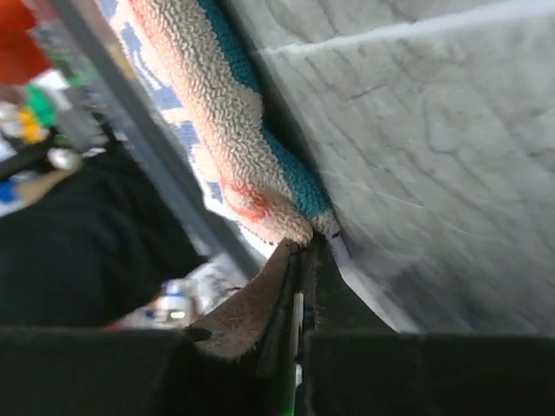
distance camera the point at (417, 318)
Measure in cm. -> Approximately 12.9 centimeters
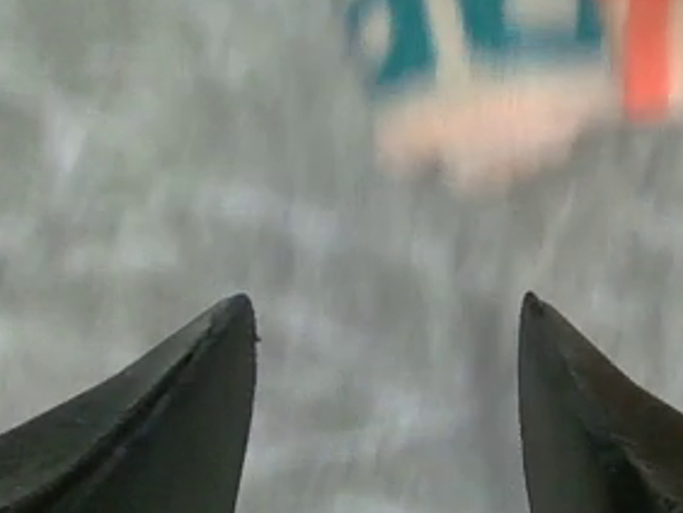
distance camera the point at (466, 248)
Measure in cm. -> Approximately 25.6 centimeters
